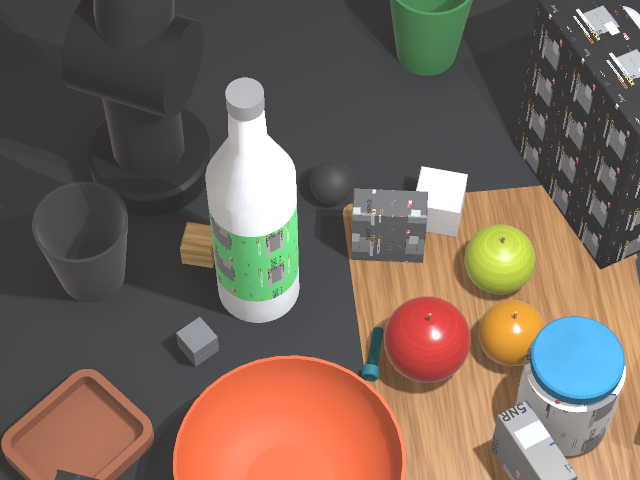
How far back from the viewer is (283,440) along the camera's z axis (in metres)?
1.419

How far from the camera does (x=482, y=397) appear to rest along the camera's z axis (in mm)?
1445

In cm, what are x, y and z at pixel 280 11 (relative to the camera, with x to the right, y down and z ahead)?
(-4.1, -23.9, 168.3)

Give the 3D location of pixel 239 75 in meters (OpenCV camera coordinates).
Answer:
(-0.082, -0.168, 1.639)

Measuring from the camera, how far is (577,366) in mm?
1333

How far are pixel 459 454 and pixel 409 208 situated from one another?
0.225m

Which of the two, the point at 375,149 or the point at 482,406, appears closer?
the point at 482,406

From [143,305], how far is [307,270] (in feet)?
0.515

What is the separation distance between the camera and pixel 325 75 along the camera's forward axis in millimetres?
1638

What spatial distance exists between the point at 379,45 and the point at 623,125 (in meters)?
0.381

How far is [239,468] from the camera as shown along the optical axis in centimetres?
140.4

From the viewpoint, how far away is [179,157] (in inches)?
60.51

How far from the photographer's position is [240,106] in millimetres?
1244

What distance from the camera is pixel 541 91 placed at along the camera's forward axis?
147.6cm

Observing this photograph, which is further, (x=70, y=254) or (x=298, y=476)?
(x=70, y=254)

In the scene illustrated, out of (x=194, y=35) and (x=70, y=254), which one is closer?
(x=194, y=35)

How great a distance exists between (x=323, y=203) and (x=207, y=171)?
232 mm
